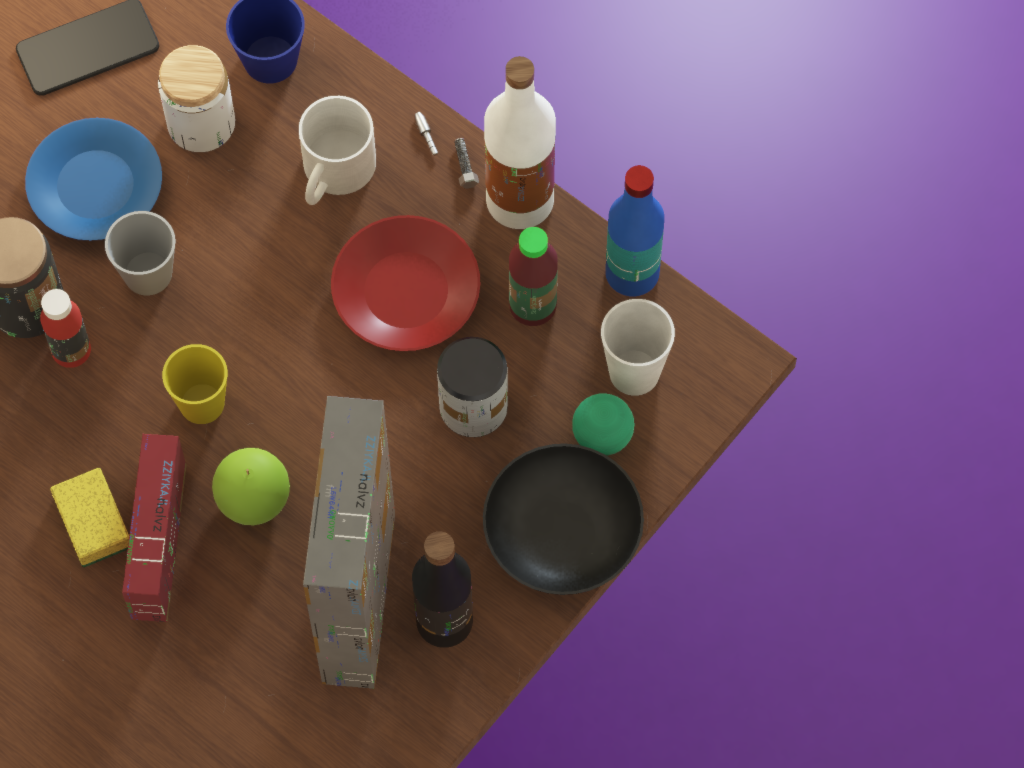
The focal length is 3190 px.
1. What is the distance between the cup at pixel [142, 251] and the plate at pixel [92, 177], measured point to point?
0.11 m
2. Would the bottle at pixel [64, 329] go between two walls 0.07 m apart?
yes
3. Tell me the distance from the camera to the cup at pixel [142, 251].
3.53 m
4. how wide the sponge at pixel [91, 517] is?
0.06 m
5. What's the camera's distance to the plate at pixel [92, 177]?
3.57 m
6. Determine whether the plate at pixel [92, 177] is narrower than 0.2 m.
yes
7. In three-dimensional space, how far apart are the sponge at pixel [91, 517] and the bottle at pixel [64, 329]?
0.20 m
